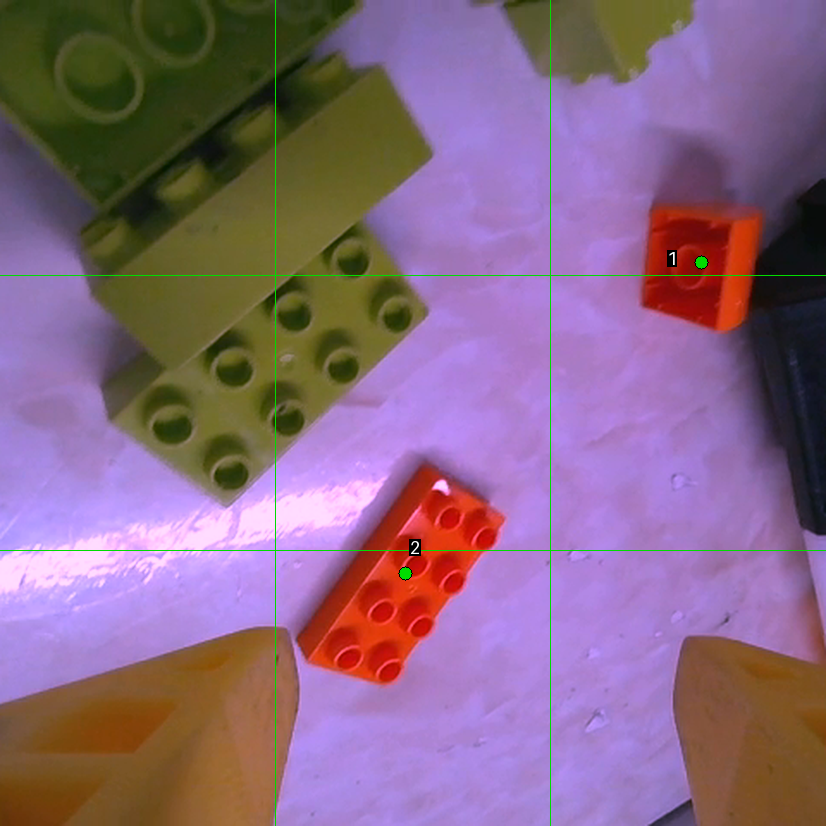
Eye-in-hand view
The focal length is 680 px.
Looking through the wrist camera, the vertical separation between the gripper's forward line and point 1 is 1.1 inches up.
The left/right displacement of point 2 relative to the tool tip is 0.9 inches left.
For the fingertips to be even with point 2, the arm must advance 3.1 inches.
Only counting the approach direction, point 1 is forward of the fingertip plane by 5.0 inches.
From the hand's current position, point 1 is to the right.
